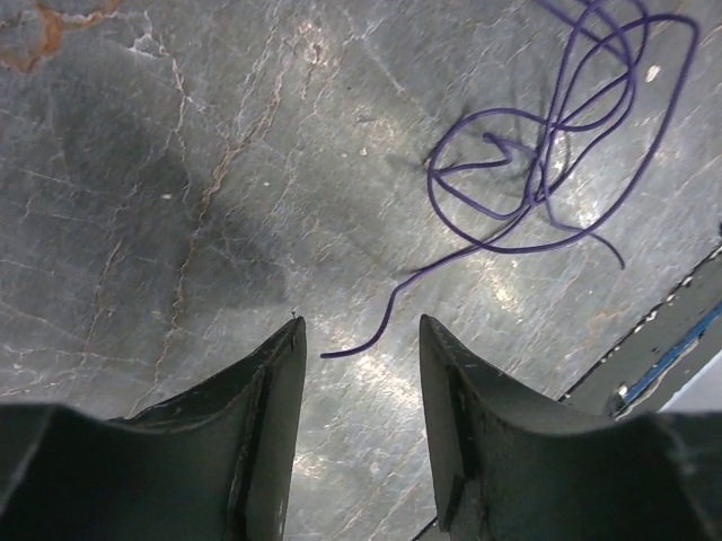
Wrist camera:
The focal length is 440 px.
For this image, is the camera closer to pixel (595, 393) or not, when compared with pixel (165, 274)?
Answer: no
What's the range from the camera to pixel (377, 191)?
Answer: ~15.6 cm
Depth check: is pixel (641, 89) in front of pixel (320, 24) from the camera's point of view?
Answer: no
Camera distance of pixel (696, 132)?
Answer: ~21.7 cm
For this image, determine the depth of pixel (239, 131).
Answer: ~12.8 cm
